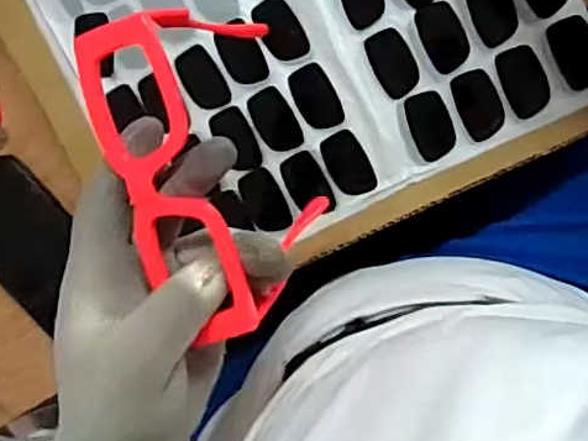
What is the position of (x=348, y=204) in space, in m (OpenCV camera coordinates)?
(0.041, -0.013, 0.519)

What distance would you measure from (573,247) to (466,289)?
0.109 meters

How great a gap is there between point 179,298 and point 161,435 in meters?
0.061

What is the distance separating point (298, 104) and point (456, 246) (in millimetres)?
156

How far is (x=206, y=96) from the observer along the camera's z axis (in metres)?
0.521

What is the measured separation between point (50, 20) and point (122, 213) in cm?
28.2

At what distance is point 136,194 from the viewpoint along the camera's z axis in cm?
31.1

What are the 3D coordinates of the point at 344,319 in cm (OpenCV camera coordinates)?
(3.2, 6.0, 45.5)

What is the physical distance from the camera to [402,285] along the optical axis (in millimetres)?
456

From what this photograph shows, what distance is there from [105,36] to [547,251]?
0.350 m

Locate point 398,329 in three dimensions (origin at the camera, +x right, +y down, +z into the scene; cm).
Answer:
(5.9, 5.9, 40.4)

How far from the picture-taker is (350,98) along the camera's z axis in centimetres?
50.5

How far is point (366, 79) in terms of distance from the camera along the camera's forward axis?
50.0 centimetres

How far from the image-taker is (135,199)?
1.022ft

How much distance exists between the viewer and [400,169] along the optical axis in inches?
20.04

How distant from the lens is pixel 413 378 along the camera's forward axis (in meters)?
0.358

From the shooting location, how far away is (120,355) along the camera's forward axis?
296 millimetres
